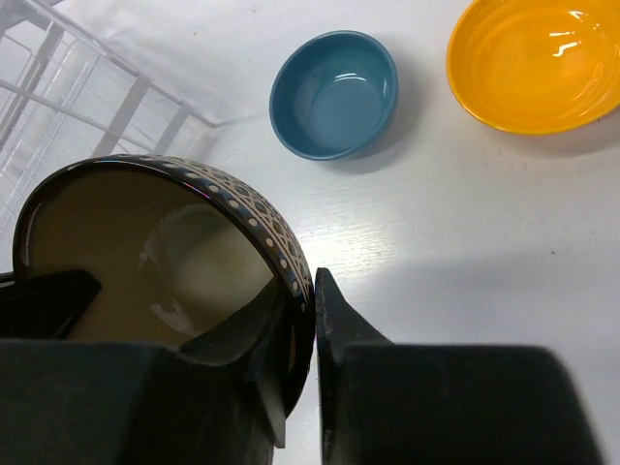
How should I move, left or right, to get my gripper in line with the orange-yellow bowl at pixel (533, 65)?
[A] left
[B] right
[B]
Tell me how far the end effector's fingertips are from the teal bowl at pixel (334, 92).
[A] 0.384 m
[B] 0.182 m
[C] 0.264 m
[C]
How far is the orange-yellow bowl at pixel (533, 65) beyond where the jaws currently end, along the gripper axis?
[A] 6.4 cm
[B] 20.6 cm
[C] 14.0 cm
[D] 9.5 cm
[B]
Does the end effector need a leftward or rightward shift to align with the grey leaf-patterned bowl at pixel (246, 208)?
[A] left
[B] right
[A]
